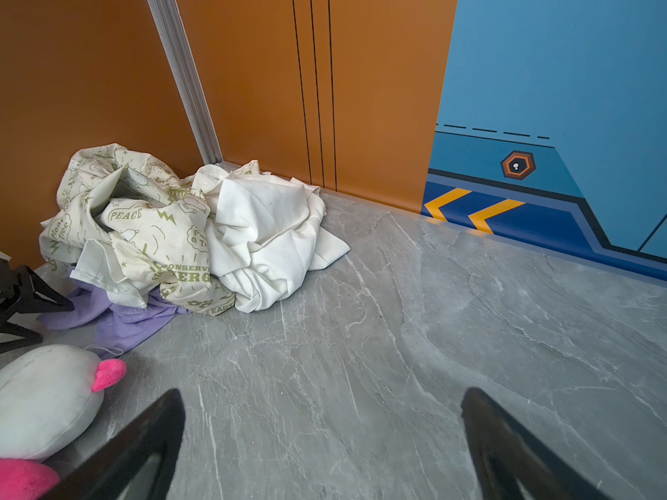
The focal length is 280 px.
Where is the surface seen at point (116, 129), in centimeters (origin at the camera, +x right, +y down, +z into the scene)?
(-48.6, -25.3, 60.3)

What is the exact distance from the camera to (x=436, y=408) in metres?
0.310

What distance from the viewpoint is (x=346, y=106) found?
54.5 cm

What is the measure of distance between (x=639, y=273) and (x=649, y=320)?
11.8 centimetres

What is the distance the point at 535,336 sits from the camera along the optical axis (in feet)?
1.198

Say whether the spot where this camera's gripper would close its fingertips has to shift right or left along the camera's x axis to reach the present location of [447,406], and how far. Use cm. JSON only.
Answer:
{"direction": "right", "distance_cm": 12.6}

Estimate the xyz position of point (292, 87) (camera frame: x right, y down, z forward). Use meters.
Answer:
(-0.087, -0.321, 0.579)

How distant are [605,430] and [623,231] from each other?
293 millimetres

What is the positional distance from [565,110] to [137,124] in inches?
32.37

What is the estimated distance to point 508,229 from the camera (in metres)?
0.522

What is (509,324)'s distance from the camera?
379mm

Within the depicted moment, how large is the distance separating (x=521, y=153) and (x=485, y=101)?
96 mm

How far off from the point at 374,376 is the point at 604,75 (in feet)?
1.468

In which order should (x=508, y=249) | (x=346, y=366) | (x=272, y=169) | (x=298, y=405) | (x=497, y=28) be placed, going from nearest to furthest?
(x=298, y=405) < (x=346, y=366) < (x=497, y=28) < (x=508, y=249) < (x=272, y=169)

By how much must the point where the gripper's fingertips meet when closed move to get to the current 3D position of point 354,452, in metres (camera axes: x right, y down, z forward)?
(0.025, 0.140, 0.189)

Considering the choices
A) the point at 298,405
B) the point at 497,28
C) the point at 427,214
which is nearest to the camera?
the point at 298,405

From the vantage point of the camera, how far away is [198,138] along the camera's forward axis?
2.535ft

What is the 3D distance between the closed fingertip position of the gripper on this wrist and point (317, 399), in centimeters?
25.2

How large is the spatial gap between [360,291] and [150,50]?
694mm

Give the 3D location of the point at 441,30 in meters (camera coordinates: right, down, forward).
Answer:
(0.157, -0.299, 0.406)

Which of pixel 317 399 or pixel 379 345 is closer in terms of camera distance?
pixel 317 399

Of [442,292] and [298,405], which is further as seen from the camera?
[442,292]

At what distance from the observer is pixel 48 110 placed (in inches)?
19.65

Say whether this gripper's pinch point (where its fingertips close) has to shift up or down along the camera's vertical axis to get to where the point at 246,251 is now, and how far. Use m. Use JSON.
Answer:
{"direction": "up", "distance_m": 0.046}

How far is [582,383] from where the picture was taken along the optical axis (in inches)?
12.73

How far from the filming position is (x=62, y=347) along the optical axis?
0.992ft
